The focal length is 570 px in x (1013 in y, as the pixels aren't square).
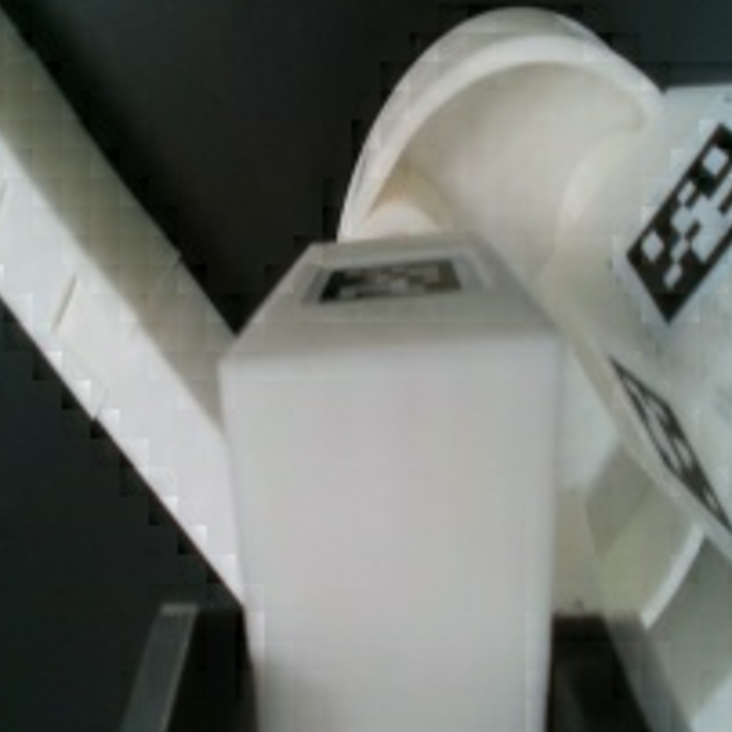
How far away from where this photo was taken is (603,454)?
168 mm

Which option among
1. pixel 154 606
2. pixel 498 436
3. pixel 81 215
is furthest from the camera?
pixel 154 606

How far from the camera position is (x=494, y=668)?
71mm

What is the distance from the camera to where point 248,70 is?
161 mm

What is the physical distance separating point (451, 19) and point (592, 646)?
4.18 inches

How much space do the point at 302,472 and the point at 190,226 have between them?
12.0 centimetres

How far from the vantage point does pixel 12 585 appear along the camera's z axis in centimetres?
20.6

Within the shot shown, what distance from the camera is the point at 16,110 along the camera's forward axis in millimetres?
146

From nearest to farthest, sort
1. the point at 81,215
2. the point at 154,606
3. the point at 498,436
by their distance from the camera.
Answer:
the point at 498,436
the point at 81,215
the point at 154,606

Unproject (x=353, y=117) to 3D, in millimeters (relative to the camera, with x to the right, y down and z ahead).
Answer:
(-4, -40, 162)

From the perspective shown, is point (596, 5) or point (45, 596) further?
point (45, 596)

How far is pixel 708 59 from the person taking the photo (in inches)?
6.06

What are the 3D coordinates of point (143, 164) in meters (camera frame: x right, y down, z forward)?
(-0.066, -0.034, 0.168)

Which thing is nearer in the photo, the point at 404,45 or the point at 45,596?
the point at 404,45

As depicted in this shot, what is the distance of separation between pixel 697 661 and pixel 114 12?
18.8cm

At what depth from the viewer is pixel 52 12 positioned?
6.28 inches

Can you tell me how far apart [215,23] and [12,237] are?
0.199 feet

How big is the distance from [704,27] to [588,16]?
0.03 meters

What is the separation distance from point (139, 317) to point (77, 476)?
6.7 centimetres

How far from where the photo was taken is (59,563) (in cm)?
20.2

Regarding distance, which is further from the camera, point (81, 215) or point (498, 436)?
point (81, 215)

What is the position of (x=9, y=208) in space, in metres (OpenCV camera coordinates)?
(-0.089, -0.022, 0.141)

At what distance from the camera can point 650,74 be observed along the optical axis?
0.16 m
